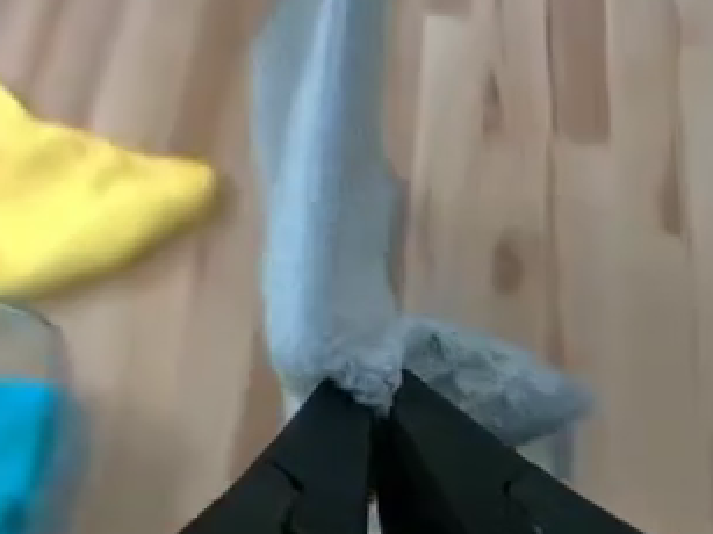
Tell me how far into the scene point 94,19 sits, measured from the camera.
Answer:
53.8 cm
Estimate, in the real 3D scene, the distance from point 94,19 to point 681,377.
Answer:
46.3 cm
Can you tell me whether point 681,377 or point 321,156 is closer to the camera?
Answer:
point 321,156
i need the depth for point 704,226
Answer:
49.4 cm
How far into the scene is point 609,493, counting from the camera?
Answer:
42.3 cm
